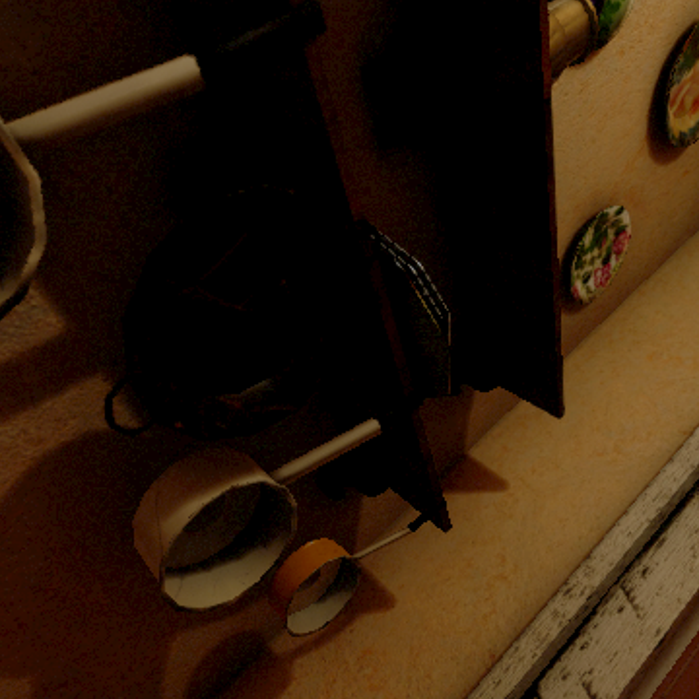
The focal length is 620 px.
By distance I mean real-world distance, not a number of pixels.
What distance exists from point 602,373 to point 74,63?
64.7 inches

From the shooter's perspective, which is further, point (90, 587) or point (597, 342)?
point (597, 342)

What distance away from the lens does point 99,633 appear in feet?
3.95

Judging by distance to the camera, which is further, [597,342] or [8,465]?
[597,342]

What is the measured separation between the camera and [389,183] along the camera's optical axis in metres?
1.20

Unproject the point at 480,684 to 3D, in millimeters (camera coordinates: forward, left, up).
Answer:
(1335, -283, -718)

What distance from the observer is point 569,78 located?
1.42 metres

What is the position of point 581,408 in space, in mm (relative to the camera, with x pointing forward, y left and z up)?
(1826, -689, -174)

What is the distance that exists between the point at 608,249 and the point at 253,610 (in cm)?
141

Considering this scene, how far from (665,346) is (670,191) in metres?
0.51

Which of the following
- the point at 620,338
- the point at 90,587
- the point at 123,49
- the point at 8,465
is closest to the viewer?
the point at 123,49

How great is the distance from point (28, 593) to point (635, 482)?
1.41 m

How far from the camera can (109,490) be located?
108cm

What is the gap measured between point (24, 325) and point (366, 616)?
1089mm

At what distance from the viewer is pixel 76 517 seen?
1.06m

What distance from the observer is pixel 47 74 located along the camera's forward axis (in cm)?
77

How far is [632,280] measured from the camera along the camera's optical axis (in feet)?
6.78

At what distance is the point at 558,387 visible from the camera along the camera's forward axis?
1390 mm

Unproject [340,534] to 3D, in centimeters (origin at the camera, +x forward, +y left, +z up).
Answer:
(158, 2, -47)

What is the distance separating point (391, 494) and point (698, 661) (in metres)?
0.96

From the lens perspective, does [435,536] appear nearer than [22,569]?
No

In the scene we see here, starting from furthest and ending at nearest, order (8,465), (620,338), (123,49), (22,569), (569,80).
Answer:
1. (620,338)
2. (569,80)
3. (22,569)
4. (8,465)
5. (123,49)

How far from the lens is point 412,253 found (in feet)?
4.34
